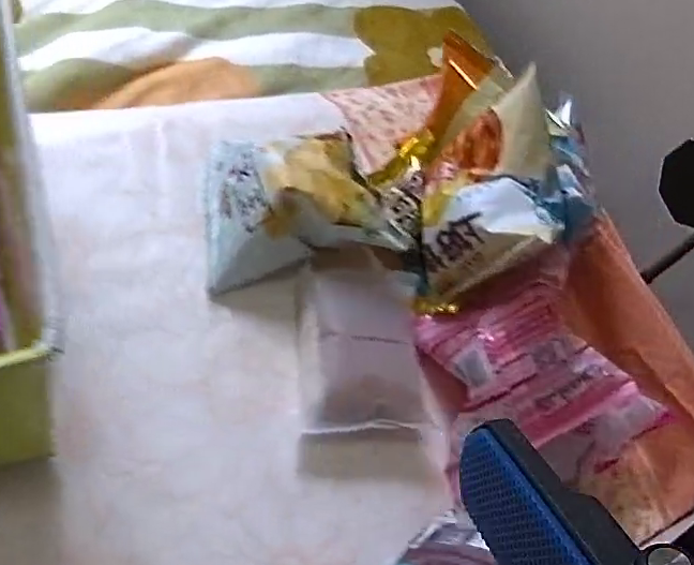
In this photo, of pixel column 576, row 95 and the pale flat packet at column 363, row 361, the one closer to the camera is the pale flat packet at column 363, row 361.
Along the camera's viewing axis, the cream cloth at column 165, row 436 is 326mm out.
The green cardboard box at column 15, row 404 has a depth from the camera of 217mm.
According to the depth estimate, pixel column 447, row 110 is 445mm from the camera.
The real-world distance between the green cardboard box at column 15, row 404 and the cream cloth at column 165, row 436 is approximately 118mm.
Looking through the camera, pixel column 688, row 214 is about 131mm away.
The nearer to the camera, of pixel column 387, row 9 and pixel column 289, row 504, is pixel column 289, row 504.
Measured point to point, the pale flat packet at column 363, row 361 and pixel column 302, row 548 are 104mm apart.
